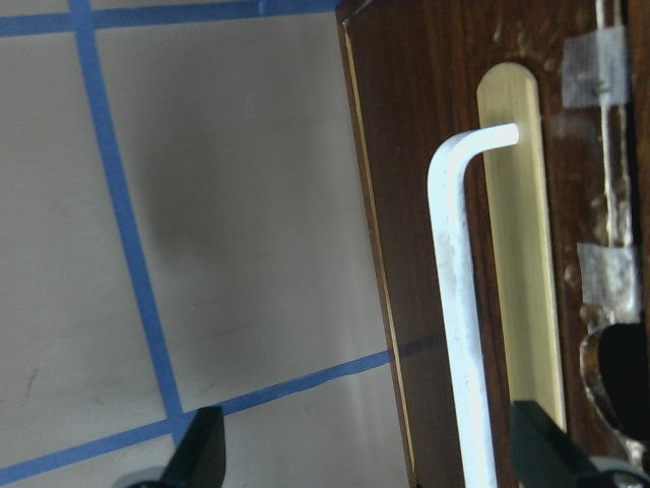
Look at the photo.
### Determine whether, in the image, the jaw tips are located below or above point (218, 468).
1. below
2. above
2

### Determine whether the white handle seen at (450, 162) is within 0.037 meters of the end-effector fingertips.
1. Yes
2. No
2

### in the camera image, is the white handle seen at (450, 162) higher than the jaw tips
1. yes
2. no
1

